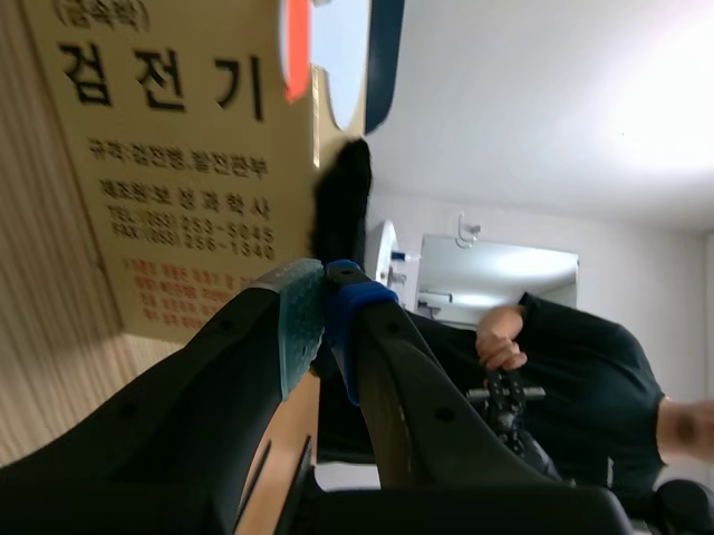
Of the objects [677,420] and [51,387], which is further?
[677,420]

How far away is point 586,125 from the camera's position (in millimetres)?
1709

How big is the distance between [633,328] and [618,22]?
1.793m

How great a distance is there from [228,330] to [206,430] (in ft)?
0.065

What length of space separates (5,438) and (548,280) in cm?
288.8

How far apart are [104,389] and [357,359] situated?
0.566 feet

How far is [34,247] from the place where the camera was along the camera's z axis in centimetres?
16.4

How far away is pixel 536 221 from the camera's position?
2614 millimetres

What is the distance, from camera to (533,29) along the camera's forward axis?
1311 mm

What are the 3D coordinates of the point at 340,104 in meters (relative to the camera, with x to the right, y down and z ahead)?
(-0.009, -0.064, 0.173)

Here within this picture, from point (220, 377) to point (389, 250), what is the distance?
7.975 feet

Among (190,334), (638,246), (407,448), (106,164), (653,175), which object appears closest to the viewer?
(407,448)

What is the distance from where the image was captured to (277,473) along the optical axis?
1.852 feet

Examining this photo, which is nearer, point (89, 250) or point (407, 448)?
point (407, 448)

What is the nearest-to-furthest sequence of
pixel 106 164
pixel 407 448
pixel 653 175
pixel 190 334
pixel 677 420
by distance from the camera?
pixel 407 448 < pixel 106 164 < pixel 190 334 < pixel 677 420 < pixel 653 175

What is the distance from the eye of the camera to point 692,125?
1596mm

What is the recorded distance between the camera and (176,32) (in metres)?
0.138

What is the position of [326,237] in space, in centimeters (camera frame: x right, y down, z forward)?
(-1.4, -1.0, 16.5)

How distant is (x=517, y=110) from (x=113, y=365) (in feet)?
5.842

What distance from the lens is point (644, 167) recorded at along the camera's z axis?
1930 mm

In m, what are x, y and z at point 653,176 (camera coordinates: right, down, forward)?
(1.327, -0.407, 1.981)

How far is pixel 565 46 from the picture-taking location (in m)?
1.353
